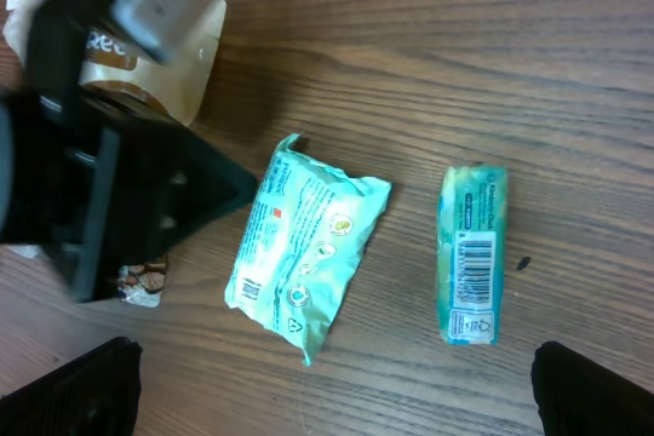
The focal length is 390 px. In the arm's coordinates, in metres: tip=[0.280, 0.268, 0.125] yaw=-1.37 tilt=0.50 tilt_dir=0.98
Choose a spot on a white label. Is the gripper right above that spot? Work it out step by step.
White label: at (476, 242)
Where the gripper would land: (432, 261)
Gap right in the picture ≈ 0.025 m
Gap up in the picture ≈ 0.019 m
Picture right, in the arm's axes = (cos(yaw), sin(yaw)) = (cos(-1.37), sin(-1.37)) = (0.199, -0.980)
Picture up, in the arm's axes = (-sin(yaw), cos(yaw)) = (0.980, 0.199)
Move = gap right · picture right + gap up · picture up = 0.025 · (0.199, -0.980) + 0.019 · (0.980, 0.199) = (0.024, -0.021) m
Goal = tip + move = (0.280, 0.268) + (0.024, -0.021) = (0.304, 0.247) m
Length of the move = √(0.024² + (-0.021)²) = 0.032 m
Lined up (within 0.02 m)? 0.032 ≥ 0.02, so no
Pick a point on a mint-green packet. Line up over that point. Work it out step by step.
Mint-green packet: at (474, 194)
Where the gripper would land: (432, 261)
Gap right in the picture ≈ 0.023 m
Gap up in the picture ≈ 0.039 m
Picture right, in the arm's axes = (cos(yaw), sin(yaw)) = (cos(-1.37), sin(-1.37)) = (0.199, -0.980)
Picture up, in the arm's axes = (-sin(yaw), cos(yaw)) = (0.980, 0.199)
Move = gap right · picture right + gap up · picture up = 0.023 · (0.199, -0.980) + 0.039 · (0.980, 0.199) = (0.043, -0.015) m
Goal = tip + move = (0.280, 0.268) + (0.043, -0.015) = (0.323, 0.253) m
Length of the move = √(0.043² + (-0.015)²) = 0.046 m
Lined up to begin with (within 0.02 m)? 0.046 ≥ 0.02, so no
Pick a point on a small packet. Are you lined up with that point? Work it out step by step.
Small packet: at (317, 207)
Where the gripper would land: (432, 261)
Gap right in the picture ≈ -0.056 m
Gap up in the picture ≈ 0.031 m
Picture right, in the arm's axes = (cos(yaw), sin(yaw)) = (cos(-1.37), sin(-1.37)) = (0.199, -0.980)
Picture up, in the arm's axes = (-sin(yaw), cos(yaw)) = (0.980, 0.199)
Move = gap right · picture right + gap up · picture up = -0.056 · (0.199, -0.980) + 0.031 · (0.980, 0.199) = (0.019, 0.061) m
Goal = tip + move = (0.280, 0.268) + (0.019, 0.061) = (0.299, 0.329) m
Length of the move = √(0.019² + 0.061²) = 0.064 m
Lined up (within 0.02 m)? 0.064 ≥ 0.02, so no
